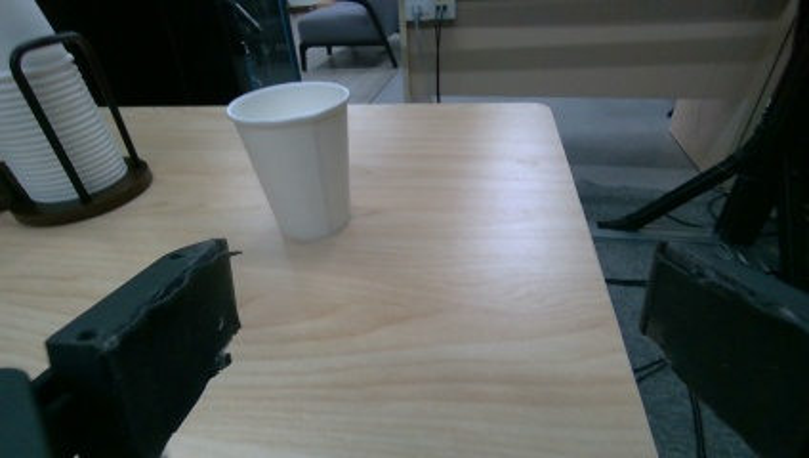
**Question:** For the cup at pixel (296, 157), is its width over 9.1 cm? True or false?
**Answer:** False.

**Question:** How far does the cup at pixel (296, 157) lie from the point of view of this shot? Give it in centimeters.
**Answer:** 24.7 cm.

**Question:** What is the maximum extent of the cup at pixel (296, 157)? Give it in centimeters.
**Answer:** 10.8 cm.

